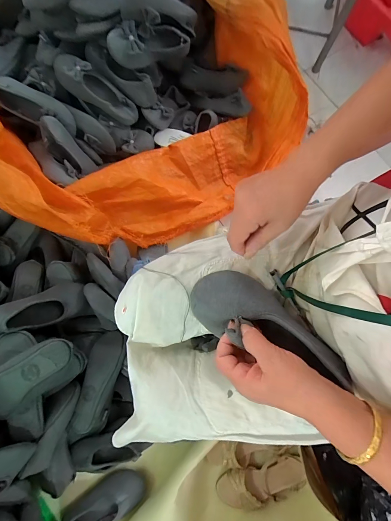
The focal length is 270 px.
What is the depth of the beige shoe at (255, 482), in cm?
71.5
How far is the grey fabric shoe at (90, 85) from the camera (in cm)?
79.8
